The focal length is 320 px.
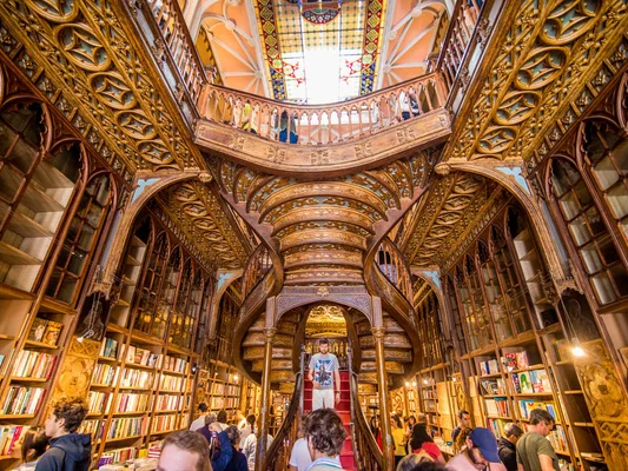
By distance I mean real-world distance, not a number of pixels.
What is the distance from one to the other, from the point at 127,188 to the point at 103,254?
0.96 meters

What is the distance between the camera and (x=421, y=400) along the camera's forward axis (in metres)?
8.32

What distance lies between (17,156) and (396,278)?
544 cm

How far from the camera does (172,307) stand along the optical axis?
544 cm

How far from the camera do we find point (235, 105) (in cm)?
425

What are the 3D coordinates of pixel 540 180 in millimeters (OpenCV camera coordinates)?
(2646, -643, 3827)

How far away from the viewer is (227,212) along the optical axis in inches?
212

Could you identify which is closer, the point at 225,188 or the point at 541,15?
the point at 541,15

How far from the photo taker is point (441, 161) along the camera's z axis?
3963mm

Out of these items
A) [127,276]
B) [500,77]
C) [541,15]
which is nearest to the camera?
[541,15]

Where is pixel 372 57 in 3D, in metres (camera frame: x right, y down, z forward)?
(1.34, -4.11, 7.40)

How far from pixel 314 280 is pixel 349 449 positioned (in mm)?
2322

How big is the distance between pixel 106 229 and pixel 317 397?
3.48 metres

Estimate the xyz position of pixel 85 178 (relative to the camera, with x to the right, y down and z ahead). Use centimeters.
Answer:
(-250, -62, 342)

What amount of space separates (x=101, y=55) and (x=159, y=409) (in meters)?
4.81

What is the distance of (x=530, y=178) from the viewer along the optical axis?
3.98m

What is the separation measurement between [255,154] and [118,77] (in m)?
1.56

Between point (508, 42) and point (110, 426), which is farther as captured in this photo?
point (110, 426)

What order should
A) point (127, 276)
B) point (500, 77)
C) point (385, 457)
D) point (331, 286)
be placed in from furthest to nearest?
point (331, 286) → point (127, 276) → point (385, 457) → point (500, 77)

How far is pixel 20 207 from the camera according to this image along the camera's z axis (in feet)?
10.2

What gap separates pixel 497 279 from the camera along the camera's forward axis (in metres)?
5.17

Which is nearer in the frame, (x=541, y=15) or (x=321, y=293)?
(x=541, y=15)

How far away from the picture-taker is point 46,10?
2.48 metres
